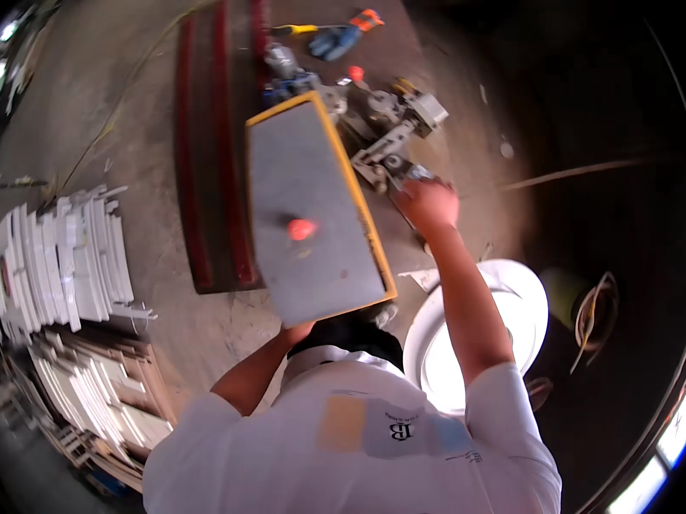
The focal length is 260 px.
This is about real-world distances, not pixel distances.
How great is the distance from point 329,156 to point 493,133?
1.43 m

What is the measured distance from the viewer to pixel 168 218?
4.614 ft

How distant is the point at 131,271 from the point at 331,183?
1963 millimetres

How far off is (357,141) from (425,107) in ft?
0.56

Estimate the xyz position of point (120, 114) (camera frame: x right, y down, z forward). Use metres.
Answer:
(-1.712, -1.140, 1.262)

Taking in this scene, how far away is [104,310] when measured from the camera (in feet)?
3.30

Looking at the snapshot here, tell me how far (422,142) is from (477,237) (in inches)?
41.45

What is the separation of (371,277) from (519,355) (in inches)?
25.02

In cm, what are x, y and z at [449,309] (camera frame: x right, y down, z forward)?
(17.6, 8.6, 40.5)

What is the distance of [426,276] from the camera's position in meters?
0.63

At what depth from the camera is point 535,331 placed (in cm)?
61.8

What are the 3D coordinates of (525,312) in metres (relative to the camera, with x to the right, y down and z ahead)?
(0.515, 0.153, 0.600)

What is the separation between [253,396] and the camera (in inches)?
17.73

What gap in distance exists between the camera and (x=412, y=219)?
455mm

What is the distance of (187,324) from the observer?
1509 mm

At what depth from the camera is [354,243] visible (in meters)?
0.34

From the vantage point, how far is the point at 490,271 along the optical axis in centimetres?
60.9

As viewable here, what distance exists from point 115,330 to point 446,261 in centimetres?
240.0
